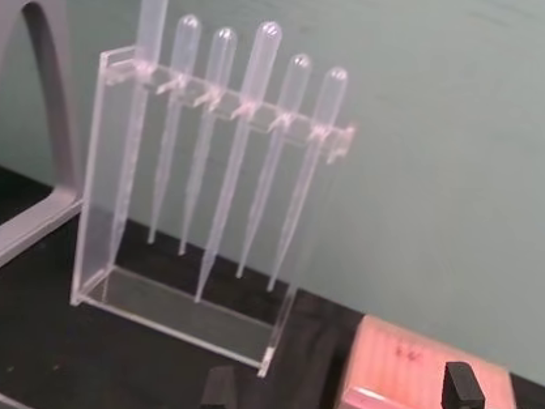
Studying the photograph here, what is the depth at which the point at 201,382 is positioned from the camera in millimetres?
356

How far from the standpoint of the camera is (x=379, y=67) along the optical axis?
0.674 metres

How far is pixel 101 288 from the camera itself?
402 millimetres

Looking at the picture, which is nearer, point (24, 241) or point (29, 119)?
point (24, 241)

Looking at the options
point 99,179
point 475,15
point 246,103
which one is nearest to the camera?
point 246,103

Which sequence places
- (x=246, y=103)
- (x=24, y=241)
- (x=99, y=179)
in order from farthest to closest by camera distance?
(x=24, y=241)
(x=99, y=179)
(x=246, y=103)

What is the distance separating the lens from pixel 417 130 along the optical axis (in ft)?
2.274

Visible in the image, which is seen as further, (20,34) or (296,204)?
(20,34)

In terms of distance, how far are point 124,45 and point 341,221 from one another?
0.418 metres

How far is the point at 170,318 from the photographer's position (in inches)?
15.73

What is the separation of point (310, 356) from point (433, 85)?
418 millimetres

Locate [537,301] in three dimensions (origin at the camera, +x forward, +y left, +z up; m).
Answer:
(0.745, -0.398, -0.145)

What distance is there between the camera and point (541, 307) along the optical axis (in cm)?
74.8

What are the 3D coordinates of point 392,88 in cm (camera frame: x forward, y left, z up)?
(68.0, -16.0, 15.5)

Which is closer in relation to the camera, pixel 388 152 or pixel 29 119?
pixel 388 152

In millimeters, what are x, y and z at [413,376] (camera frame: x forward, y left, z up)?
(342, -96, -117)

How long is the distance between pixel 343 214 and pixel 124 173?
1.566 feet

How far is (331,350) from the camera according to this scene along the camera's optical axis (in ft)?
1.362

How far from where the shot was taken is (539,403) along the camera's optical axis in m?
0.433

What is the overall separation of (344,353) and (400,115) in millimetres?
386

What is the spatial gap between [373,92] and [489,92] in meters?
0.149

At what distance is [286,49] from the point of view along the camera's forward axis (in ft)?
2.307

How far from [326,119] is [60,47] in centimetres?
20.7
